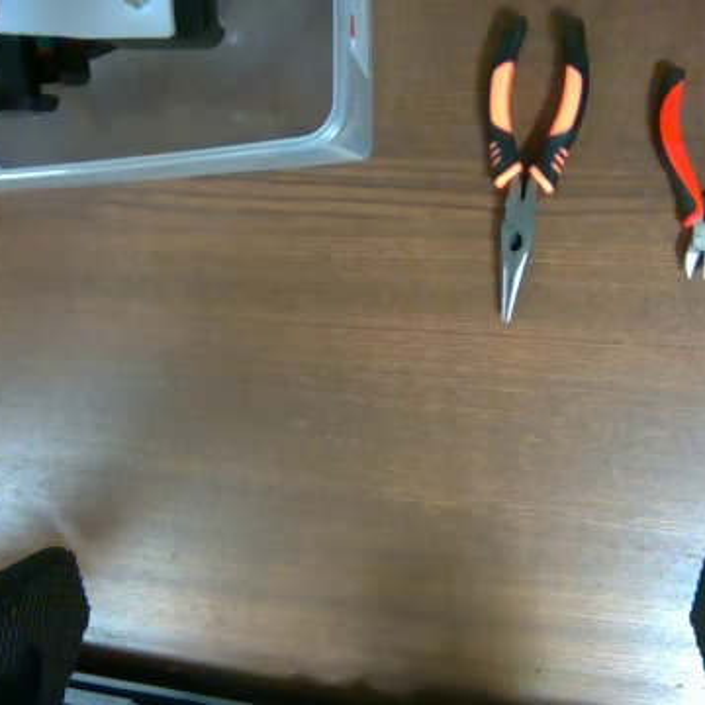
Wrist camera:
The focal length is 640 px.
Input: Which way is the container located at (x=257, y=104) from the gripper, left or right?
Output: Left.
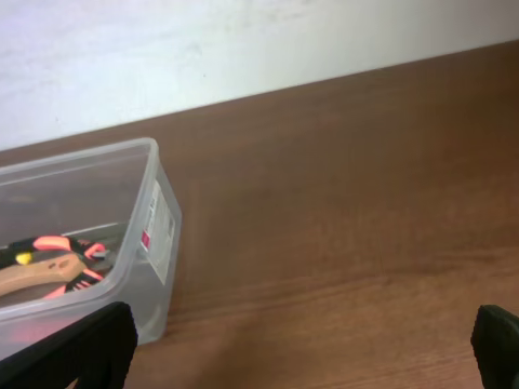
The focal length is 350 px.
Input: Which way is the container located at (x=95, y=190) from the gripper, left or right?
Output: Left.
